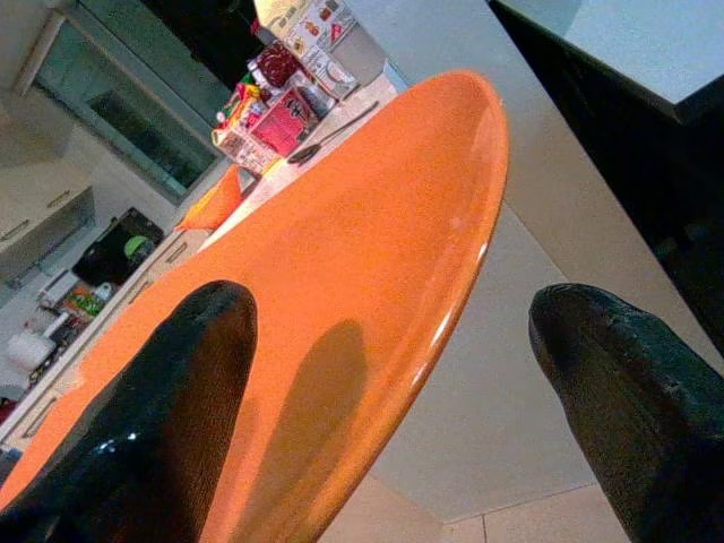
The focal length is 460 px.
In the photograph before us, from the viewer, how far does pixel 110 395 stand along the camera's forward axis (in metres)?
0.06

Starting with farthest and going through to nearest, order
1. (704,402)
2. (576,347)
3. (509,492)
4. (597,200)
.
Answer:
1. (509,492)
2. (597,200)
3. (576,347)
4. (704,402)

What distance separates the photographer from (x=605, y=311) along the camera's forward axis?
0.08 m

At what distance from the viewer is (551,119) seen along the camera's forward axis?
46.2 cm

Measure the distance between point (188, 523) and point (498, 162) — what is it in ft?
0.28

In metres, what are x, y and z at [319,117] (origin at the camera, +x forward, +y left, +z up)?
(0.906, 0.084, 0.296)

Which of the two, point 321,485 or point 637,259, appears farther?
point 637,259

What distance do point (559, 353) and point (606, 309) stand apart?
1.5 cm

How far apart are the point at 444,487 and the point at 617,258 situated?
0.61 m

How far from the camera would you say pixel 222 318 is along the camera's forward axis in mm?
83

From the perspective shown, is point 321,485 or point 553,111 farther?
point 553,111

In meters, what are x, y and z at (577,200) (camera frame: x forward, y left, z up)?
(0.515, -0.243, 0.074)

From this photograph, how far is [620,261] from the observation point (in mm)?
562

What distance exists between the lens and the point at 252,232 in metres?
0.20

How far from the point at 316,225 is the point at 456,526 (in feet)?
3.49

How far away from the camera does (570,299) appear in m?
0.09

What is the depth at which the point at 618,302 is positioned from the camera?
8.4 centimetres

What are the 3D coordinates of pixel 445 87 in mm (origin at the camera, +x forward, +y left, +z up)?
(141, -26, 55)

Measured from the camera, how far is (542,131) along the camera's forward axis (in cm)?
47.0

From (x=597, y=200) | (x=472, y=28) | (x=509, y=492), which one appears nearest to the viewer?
(x=472, y=28)

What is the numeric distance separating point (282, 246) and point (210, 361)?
0.376 feet

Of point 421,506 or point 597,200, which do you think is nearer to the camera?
point 597,200
